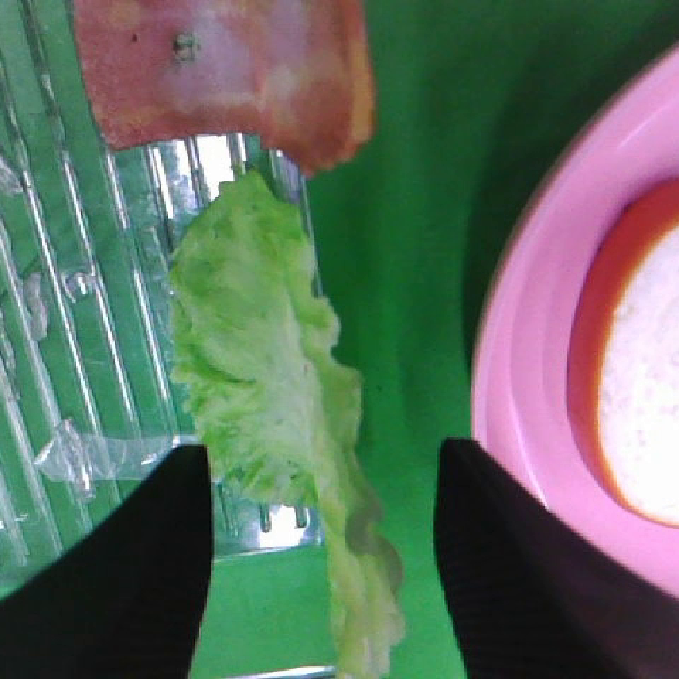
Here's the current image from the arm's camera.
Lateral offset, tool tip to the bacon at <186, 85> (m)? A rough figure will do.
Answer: 0.03 meters to the left
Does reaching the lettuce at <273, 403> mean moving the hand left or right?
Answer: Left
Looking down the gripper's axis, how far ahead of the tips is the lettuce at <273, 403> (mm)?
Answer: Approximately 73 millimeters
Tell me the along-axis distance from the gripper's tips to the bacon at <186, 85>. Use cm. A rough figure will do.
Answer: Approximately 8 centimeters
